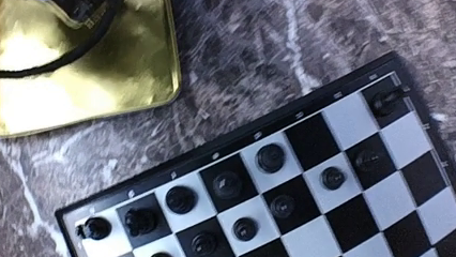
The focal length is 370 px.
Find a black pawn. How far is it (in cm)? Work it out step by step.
Pixel: (270, 155)
Opposite edges: (257, 158), (285, 158)
Size in the image = 285 − 257 = 28 px
Real size ≈ 1.8 cm
Distance from the camera = focal length × real size / size in the image = 370 × 1.8 / 28 = 23.8 cm
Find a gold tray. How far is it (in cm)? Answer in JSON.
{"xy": [130, 74], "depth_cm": 28.0}
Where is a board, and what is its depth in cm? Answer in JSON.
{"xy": [370, 256], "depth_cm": 21.6}
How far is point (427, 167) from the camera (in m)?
0.228
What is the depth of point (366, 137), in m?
0.238
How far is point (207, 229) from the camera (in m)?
0.230
